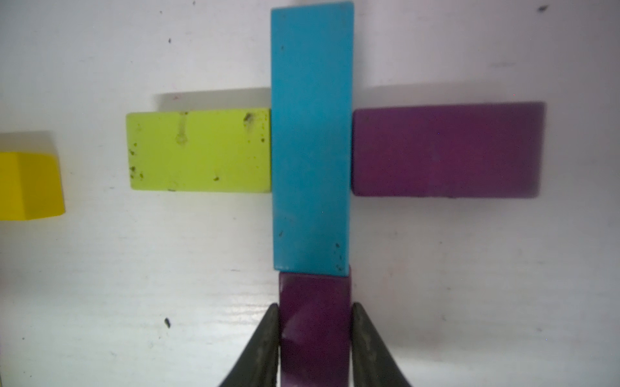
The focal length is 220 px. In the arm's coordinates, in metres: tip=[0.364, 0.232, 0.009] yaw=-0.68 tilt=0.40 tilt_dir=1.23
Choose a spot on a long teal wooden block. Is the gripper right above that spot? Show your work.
Long teal wooden block: at (313, 30)
Where the gripper would land: (312, 315)
Offset right in the picture ≈ 0.000 m
Offset up in the picture ≈ 0.104 m
Picture right, in the arm's axes = (cos(yaw), sin(yaw)) = (cos(-0.68), sin(-0.68)) = (0.778, -0.629)
Picture up, in the arm's axes = (-sin(yaw), cos(yaw)) = (0.629, 0.778)
Move = offset right * picture right + offset up * picture up = 0.000 * (0.778, -0.629) + 0.104 * (0.629, 0.778) = (0.065, 0.081) m
Target = tip + move = (0.364, 0.232) + (0.065, 0.081) = (0.429, 0.313) m
Distance to move = sqrt(0.065^2 + 0.081^2) = 0.104 m
Lined up (within 0.02 m)? 0.104 >= 0.02, so no
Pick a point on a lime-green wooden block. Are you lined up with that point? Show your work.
Lime-green wooden block: at (192, 151)
Where the gripper would land: (312, 315)
Offset right in the picture ≈ -0.046 m
Offset up in the picture ≈ 0.065 m
Picture right, in the arm's axes = (cos(yaw), sin(yaw)) = (cos(-0.68), sin(-0.68)) = (0.778, -0.629)
Picture up, in the arm's axes = (-sin(yaw), cos(yaw)) = (0.629, 0.778)
Move = offset right * picture right + offset up * picture up = -0.046 * (0.778, -0.629) + 0.065 * (0.629, 0.778) = (0.005, 0.080) m
Target = tip + move = (0.364, 0.232) + (0.005, 0.080) = (0.369, 0.312) m
Distance to move = sqrt(0.005^2 + 0.080^2) = 0.080 m
Lined up (within 0.02 m)? 0.080 >= 0.02, so no
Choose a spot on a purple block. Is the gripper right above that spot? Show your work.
Purple block: at (457, 151)
Where the gripper would land: (312, 315)
Offset right in the picture ≈ 0.048 m
Offset up in the picture ≈ 0.066 m
Picture right, in the arm's axes = (cos(yaw), sin(yaw)) = (cos(-0.68), sin(-0.68)) = (0.778, -0.629)
Picture up, in the arm's axes = (-sin(yaw), cos(yaw)) = (0.629, 0.778)
Move = offset right * picture right + offset up * picture up = 0.048 * (0.778, -0.629) + 0.066 * (0.629, 0.778) = (0.079, 0.021) m
Target = tip + move = (0.364, 0.232) + (0.079, 0.021) = (0.443, 0.253) m
Distance to move = sqrt(0.079^2 + 0.021^2) = 0.082 m
Lined up (within 0.02 m)? 0.082 >= 0.02, so no
